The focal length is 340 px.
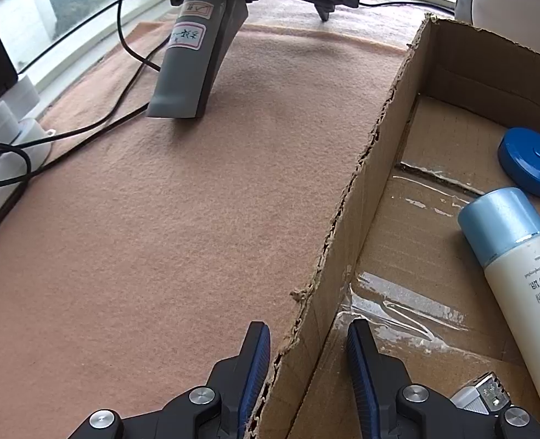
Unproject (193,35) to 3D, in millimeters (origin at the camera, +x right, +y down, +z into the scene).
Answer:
(-49, -110, 178)

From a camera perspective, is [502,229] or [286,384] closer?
[286,384]

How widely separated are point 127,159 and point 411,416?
0.199 meters

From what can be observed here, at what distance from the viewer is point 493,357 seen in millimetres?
107

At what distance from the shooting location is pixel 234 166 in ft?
0.595

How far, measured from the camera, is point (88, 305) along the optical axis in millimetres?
144

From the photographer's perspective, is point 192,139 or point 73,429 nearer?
point 73,429

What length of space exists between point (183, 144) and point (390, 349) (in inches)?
6.26

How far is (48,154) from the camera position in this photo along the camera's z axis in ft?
0.691

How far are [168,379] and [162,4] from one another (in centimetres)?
42.1

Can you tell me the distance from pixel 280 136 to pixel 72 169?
141 millimetres

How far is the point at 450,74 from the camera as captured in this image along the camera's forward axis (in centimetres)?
18.3

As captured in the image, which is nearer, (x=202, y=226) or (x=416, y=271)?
(x=416, y=271)

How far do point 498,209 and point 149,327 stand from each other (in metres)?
0.158

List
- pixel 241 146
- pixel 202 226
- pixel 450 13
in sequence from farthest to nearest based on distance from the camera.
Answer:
1. pixel 450 13
2. pixel 241 146
3. pixel 202 226

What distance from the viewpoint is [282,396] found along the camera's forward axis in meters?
0.078

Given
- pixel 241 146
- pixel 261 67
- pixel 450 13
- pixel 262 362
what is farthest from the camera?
pixel 450 13

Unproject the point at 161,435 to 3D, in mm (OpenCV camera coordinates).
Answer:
(-26, 47, 62)

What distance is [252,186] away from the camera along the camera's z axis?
0.172m

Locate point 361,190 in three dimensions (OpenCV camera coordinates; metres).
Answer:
(0.030, -0.010, 0.106)

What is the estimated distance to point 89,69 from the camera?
281mm

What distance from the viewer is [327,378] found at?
11.3 cm

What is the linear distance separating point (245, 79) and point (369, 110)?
0.092 meters
